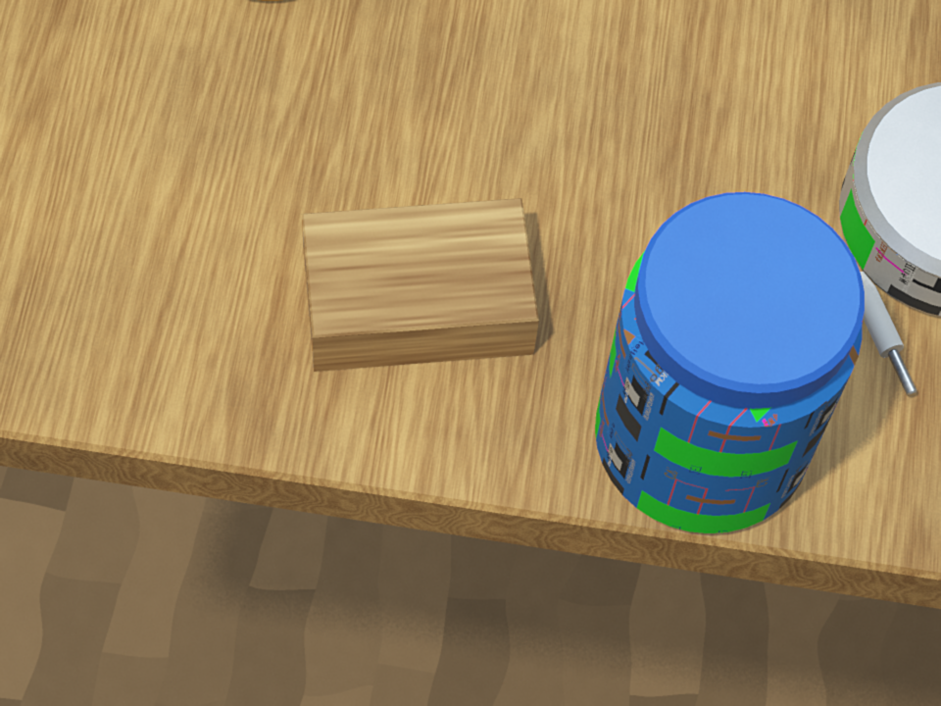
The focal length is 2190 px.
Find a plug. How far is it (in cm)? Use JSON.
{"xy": [885, 333], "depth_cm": 78.2}
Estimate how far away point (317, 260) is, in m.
0.76
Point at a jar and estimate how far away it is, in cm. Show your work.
Pixel: (727, 361)
Opposite edges: (619, 313), (833, 411)
Size in pixels = √((833 − 619)² + (411 − 313)²) = 235 px
True size ≈ 7.4 cm
Distance = focal length × true size ÷ size in pixels = 2190 × 7.4 ÷ 235 = 69.0 cm
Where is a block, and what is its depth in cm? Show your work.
Pixel: (419, 284)
Opposite edges: (307, 292), (531, 275)
Size in pixels = √((531 − 307)² + (292 − 275)²) = 225 px
True size ≈ 7.8 cm
Distance = focal length × true size ÷ size in pixels = 2190 × 7.8 ÷ 225 = 75.9 cm
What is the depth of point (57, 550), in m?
1.72
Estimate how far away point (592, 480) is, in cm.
76.1
